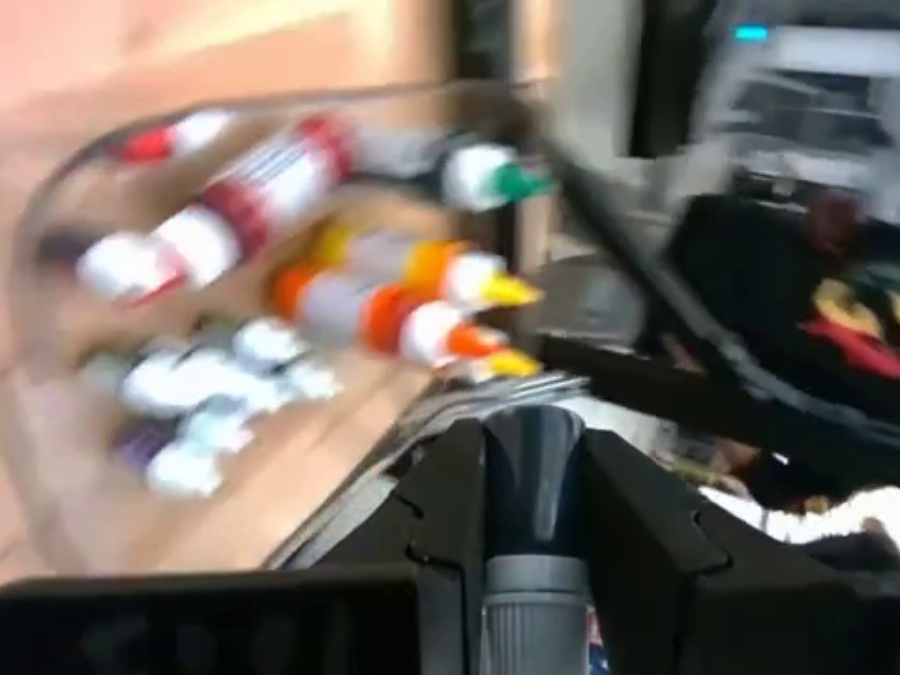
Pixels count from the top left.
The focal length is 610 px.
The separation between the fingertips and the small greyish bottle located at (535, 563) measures 2.9 cm.
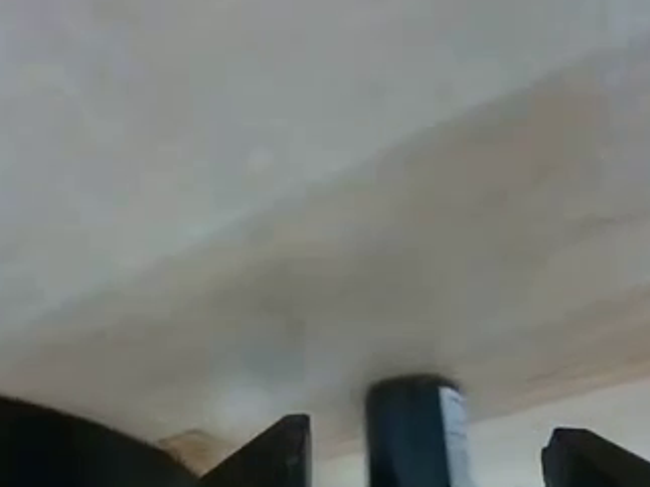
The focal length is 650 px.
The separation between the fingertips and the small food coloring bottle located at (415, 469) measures 1.1 cm.
